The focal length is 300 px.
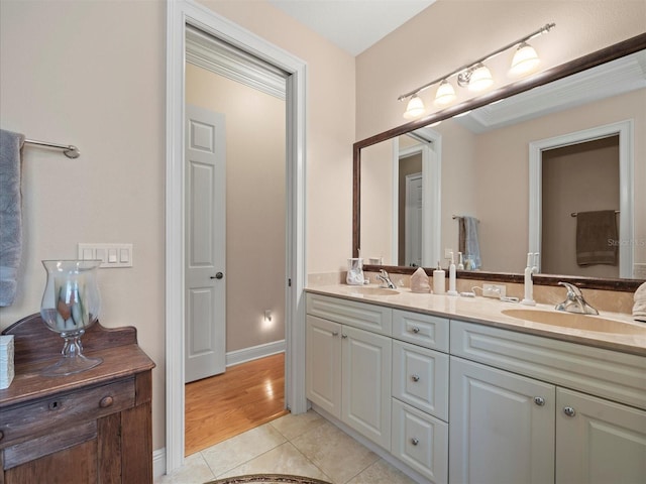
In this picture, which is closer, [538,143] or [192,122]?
[538,143]

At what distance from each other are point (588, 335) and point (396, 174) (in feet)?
5.08

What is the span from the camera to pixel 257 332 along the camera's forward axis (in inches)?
119

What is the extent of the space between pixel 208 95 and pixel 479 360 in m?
2.87

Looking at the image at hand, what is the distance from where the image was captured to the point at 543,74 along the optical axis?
1.48 meters

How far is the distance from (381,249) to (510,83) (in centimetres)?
130

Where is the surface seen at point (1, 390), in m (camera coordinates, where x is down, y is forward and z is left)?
(0.47, 0.93, 1.01)

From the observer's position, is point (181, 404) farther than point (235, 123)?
No

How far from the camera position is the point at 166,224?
4.93 ft

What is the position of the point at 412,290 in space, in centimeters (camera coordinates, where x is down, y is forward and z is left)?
(32, 194, -59)

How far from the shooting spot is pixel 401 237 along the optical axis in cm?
222

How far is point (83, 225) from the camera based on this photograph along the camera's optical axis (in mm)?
1313

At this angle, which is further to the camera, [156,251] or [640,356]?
[156,251]

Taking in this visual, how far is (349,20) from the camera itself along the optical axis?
212 cm

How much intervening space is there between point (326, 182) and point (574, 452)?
1915mm

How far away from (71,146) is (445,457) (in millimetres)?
2124

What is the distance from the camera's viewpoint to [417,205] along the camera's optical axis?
83.4 inches

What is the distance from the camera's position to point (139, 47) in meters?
1.45

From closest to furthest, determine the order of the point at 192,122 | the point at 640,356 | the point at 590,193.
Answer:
the point at 640,356
the point at 590,193
the point at 192,122

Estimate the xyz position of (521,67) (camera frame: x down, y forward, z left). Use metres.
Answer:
(-0.91, 1.53, -1.03)

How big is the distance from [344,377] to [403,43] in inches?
92.1

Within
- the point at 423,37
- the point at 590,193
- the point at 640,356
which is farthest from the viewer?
the point at 423,37

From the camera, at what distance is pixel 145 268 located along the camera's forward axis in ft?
4.80
